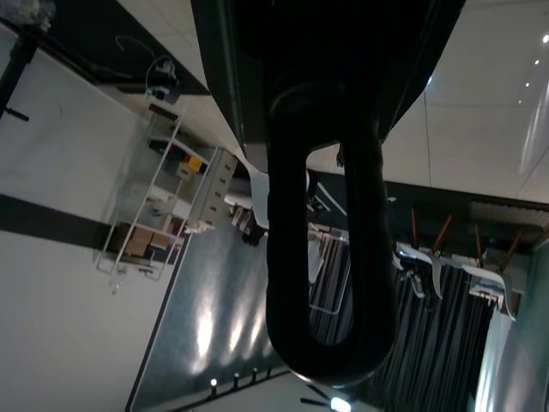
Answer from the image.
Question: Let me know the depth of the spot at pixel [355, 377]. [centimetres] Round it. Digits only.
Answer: 6

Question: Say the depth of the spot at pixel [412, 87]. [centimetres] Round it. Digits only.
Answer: 7

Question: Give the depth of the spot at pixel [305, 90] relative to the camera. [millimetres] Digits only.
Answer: 64

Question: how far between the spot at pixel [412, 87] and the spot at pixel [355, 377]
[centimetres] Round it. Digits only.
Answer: 6

